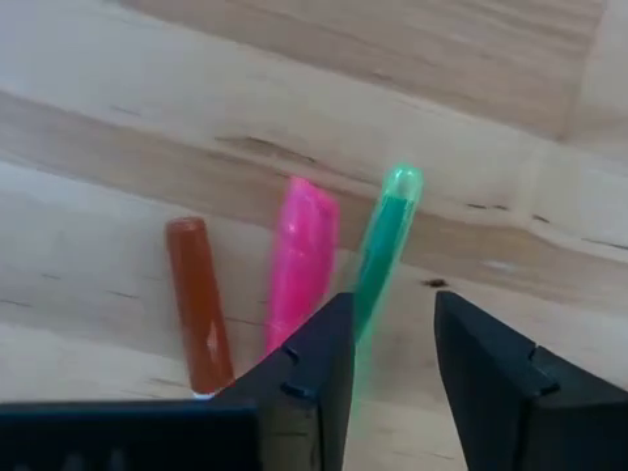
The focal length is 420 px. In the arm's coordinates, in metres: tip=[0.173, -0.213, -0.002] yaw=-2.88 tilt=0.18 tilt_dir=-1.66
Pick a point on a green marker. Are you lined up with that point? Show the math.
Green marker: pixel (381, 257)
Where the gripper would land: (394, 292)
Offset right in the image ≈ -0.004 m
Offset up in the image ≈ 0.011 m
Image right, in the arm's axes = (cos(yaw), sin(yaw)) = (cos(-2.88), sin(-2.88)) = (-0.966, -0.259)
Image up, in the arm's axes = (-sin(yaw), cos(yaw)) = (0.259, -0.966)
Move = offset right · image right + offset up · image up = -0.004 · (-0.966, -0.259) + 0.011 · (0.259, -0.966) = (0.007, -0.010) m
New position = tip + move = (0.173, -0.213) + (0.007, -0.010) = (0.180, -0.223) m
Distance to move = √(0.007² + (-0.010)²) = 0.012 m
Lined up (within 0.02 m)? 0.012 < 0.02, so yes
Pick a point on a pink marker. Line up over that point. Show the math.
Pink marker: pixel (298, 262)
Where the gripper would land: (394, 292)
Offset right in the image ≈ -0.026 m
Offset up in the image ≈ 0.011 m
Image right, in the arm's axes = (cos(yaw), sin(yaw)) = (cos(-2.88), sin(-2.88)) = (-0.966, -0.259)
Image up, in the arm's axes = (-sin(yaw), cos(yaw)) = (0.259, -0.966)
Move = offset right · image right + offset up · image up = -0.026 · (-0.966, -0.259) + 0.011 · (0.259, -0.966) = (0.028, -0.004) m
New position = tip + move = (0.173, -0.213) + (0.028, -0.004) = (0.201, -0.217) m
Distance to move = √(0.028² + (-0.004)²) = 0.028 m
Already lined up (within 0.02 m)? 0.028 ≥ 0.02, so no
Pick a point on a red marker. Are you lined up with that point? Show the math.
Red marker: pixel (199, 308)
Where the gripper would land: (394, 292)
Offset right in the image ≈ -0.053 m
Offset up in the image ≈ -0.001 m
Image right, in the arm's axes = (cos(yaw), sin(yaw)) = (cos(-2.88), sin(-2.88)) = (-0.966, -0.259)
Image up, in the arm's axes = (-sin(yaw), cos(yaw)) = (0.259, -0.966)
Move = offset right · image right + offset up · image up = -0.053 · (-0.966, -0.259) + (-0.001) · (0.259, -0.966) = (0.051, 0.015) m
New position = tip + move = (0.173, -0.213) + (0.051, 0.015) = (0.224, -0.198) m
Distance to move = √(0.051² + 0.015²) = 0.053 m
Lined up (within 0.02 m)? 0.053 ≥ 0.02, so no
